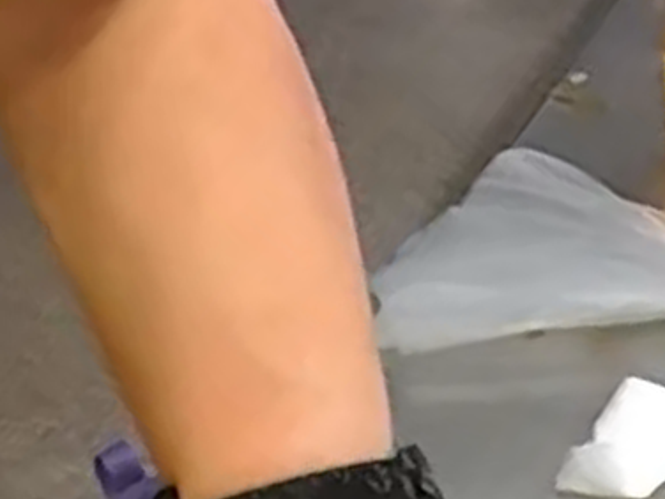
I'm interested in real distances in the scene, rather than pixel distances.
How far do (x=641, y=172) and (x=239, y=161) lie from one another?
47.4 centimetres

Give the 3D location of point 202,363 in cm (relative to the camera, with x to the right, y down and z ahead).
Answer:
(-3.0, 2.6, 31.9)

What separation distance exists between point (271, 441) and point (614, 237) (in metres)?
0.38

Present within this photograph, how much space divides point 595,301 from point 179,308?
0.34 meters

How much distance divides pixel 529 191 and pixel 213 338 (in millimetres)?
448

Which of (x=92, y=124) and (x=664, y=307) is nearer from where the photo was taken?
(x=92, y=124)

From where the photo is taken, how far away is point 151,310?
12.70 inches

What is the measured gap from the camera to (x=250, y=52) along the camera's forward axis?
328 mm

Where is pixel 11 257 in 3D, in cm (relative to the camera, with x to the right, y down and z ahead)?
(-46.9, 1.5, 208.8)

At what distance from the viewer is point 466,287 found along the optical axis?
0.69 m

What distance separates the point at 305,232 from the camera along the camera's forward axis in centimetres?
32.5

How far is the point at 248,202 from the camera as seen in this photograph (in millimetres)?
319

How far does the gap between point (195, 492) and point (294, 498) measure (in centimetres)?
2.4

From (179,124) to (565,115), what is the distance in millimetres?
542

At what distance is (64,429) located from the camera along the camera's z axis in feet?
6.03

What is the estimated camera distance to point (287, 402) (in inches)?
12.70

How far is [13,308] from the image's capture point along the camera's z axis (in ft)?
6.73

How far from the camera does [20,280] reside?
207.8 cm

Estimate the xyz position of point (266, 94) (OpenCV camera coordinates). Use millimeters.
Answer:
(-15, -36, 326)
